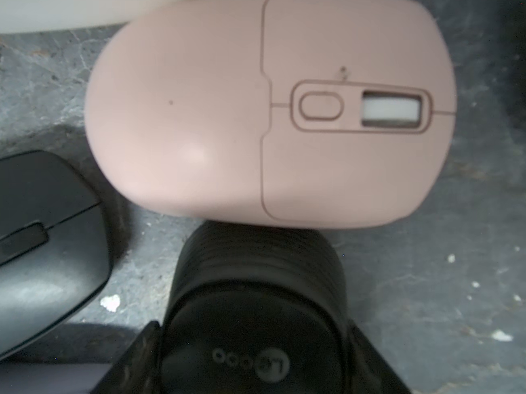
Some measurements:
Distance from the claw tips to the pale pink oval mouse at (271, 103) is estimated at 7.5 cm.
